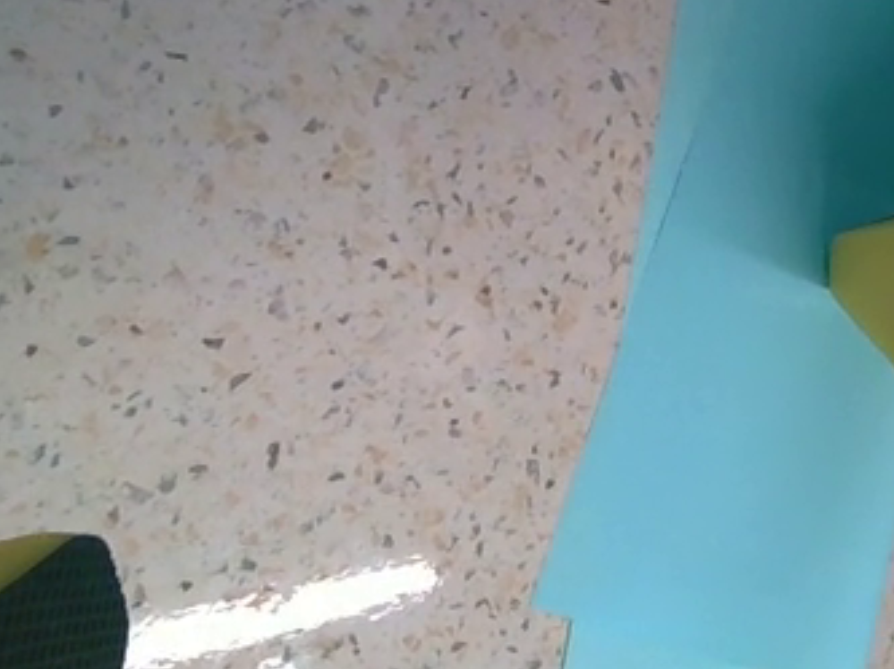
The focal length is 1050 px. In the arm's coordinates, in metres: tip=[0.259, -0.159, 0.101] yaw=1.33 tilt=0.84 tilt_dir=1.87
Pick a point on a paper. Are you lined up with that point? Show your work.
Paper: at (723, 541)
Where the gripper would land if lowered vertically: (201, 394)
Gap right in the image ≈ 0.123 m
Gap up in the image ≈ -0.056 m
Image right, in the arm's axes = (cos(yaw), sin(yaw)) = (cos(1.33), sin(1.33)) = (0.238, 0.971)
Image up, in the arm's axes = (-sin(yaw), cos(yaw)) = (-0.971, 0.238)
Move = gap right × image right + gap up × image up = 0.123 × (0.238, 0.971) + (-0.056) × (-0.971, 0.238) = (0.084, 0.106) m
Goal = tip + move = (0.259, -0.159) + (0.084, 0.106) = (0.343, -0.053) m
Distance to move = √(0.084² + 0.106²) = 0.135 m
Lined up (within 0.02 m)? 0.135 ≥ 0.02, so no
